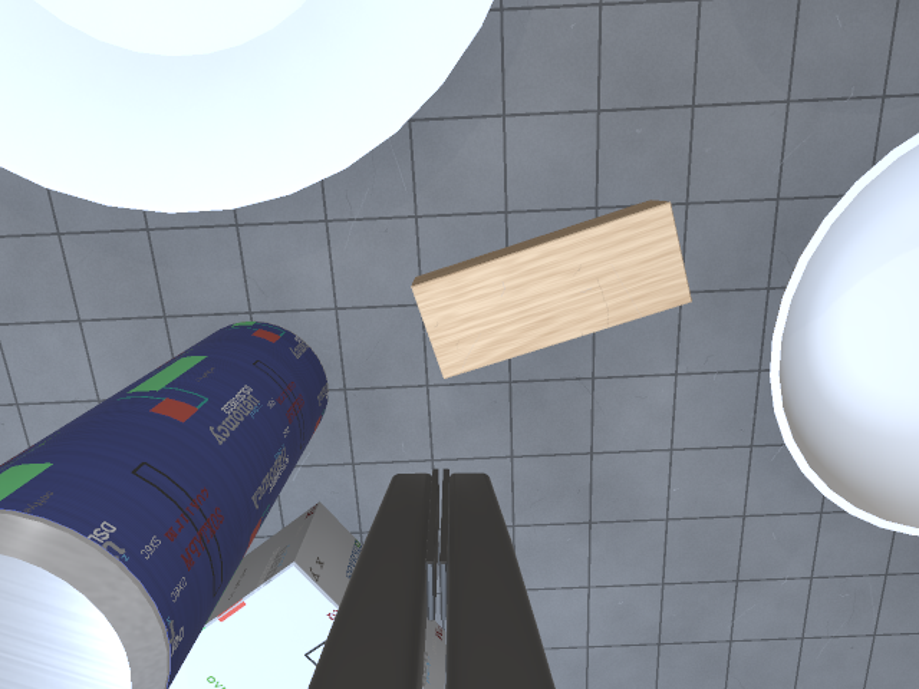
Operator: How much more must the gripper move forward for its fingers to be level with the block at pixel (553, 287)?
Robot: 102 millimetres
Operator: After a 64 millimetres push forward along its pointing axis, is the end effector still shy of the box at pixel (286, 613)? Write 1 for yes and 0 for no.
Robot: 1
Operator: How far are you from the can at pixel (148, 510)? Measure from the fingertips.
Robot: 55 millimetres
